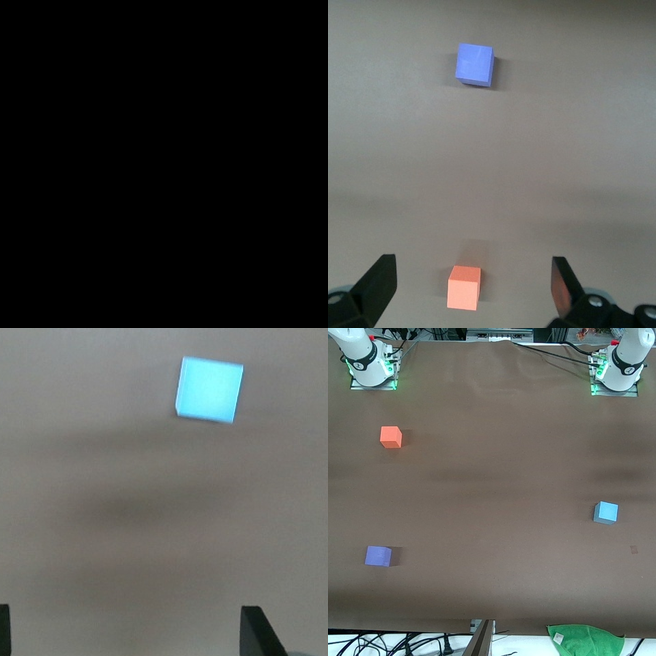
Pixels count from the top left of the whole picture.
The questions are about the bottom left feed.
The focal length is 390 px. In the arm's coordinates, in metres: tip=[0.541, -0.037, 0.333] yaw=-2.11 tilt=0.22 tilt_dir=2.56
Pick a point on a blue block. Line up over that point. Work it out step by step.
Blue block: at (208, 389)
Where the gripper would land: (145, 434)
Gap right in the image ≈ 0.075 m
Gap up in the image ≈ 0.056 m
Image right, in the arm's axes = (cos(yaw), sin(yaw)) = (cos(-2.11), sin(-2.11)) = (-0.513, -0.858)
Image up, in the arm's axes = (-sin(yaw), cos(yaw)) = (0.858, -0.513)
Move = gap right × image right + gap up × image up = 0.075 × (-0.513, -0.858) + 0.056 × (0.858, -0.513) = (0.010, -0.093) m
Goal = tip + move = (0.541, -0.037) + (0.010, -0.093) = (0.551, -0.130) m
Length of the move = √(0.010² + (-0.093)²) = 0.094 m
Lined up before moving (within 0.02 m)? 0.094 ≥ 0.02, so no
